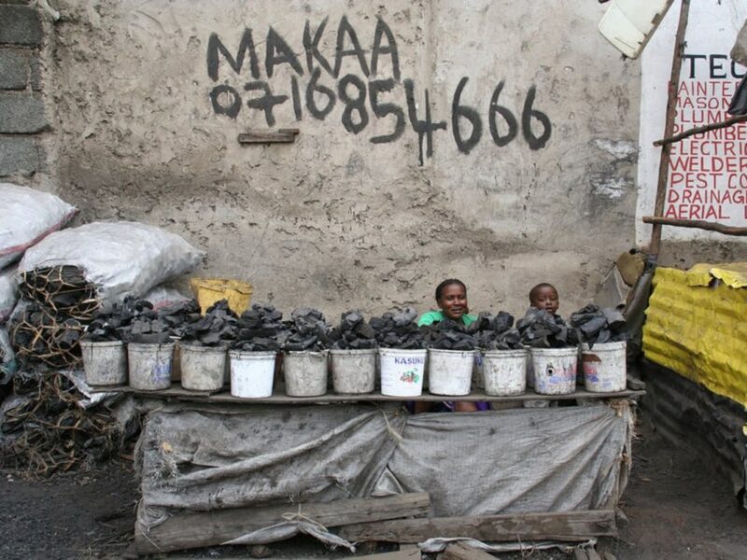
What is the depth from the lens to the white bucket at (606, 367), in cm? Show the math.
Edges: (604, 342), (604, 393)
Actual span across the view ≈ 23.2 cm
Span in the image = 393 - 342 = 51 px
Focal length ≈ 780 px
Depth = focal length × actual span / span in the image = 780 × 23.2 / 51 = 354.8 cm
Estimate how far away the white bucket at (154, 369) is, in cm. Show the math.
Edges: (151, 343), (151, 390)
Actual span across the view ≈ 21.6 cm
Span in the image = 390 - 343 = 47 px
Depth = focal length × actual span / span in the image = 780 × 21.6 / 47 = 358.5 cm
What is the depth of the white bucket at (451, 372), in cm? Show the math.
Edges: (451, 350), (451, 396)
Actual span across the view ≈ 20.8 cm
Span in the image = 396 - 350 = 46 px
Depth = focal length × actual span / span in the image = 780 × 20.8 / 46 = 352.7 cm
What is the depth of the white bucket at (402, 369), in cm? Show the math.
Edges: (402, 348), (402, 397)
Actual span across the view ≈ 22.0 cm
Span in the image = 397 - 348 = 49 px
Depth = focal length × actual span / span in the image = 780 × 22.0 / 49 = 350.2 cm
